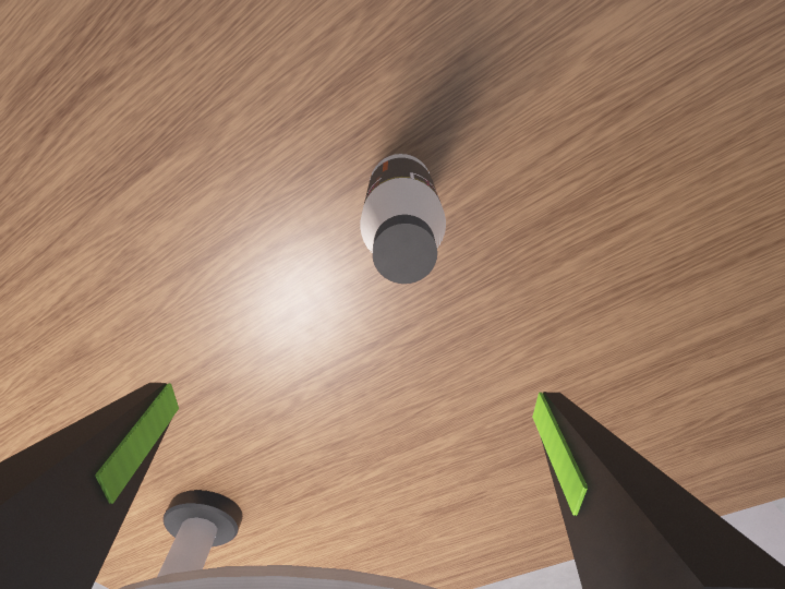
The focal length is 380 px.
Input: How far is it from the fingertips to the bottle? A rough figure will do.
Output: about 93mm
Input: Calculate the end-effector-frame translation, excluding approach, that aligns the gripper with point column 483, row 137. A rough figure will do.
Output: right 71mm and up 48mm
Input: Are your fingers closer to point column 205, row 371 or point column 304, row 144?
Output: point column 304, row 144
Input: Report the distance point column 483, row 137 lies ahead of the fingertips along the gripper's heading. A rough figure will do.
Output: about 209mm
